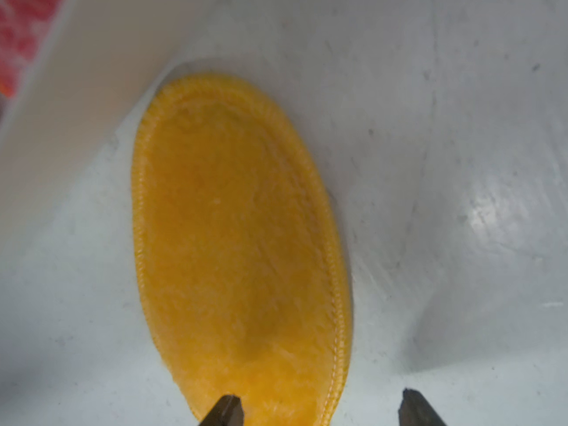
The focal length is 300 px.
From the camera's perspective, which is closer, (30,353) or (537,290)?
(537,290)

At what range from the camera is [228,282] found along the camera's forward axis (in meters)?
0.097

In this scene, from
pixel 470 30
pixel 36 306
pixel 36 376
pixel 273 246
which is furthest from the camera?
pixel 36 376

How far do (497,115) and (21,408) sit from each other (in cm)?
28.5

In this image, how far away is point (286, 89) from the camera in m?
0.076

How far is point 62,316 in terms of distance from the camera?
0.459ft

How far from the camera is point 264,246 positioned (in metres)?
0.089

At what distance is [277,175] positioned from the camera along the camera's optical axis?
81 mm

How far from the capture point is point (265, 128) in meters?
0.078

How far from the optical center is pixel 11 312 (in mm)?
149

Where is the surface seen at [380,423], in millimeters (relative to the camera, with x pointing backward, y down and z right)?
(-113, 80, 40)

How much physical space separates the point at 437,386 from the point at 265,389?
6.2cm

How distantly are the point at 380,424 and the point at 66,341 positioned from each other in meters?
0.152

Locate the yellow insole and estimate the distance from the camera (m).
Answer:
(240, 234), 0.090 m

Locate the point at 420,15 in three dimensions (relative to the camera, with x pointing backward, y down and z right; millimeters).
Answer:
(-66, -40, 30)

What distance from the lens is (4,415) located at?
0.200 meters

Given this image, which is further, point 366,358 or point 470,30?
point 366,358

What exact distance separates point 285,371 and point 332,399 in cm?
1.9
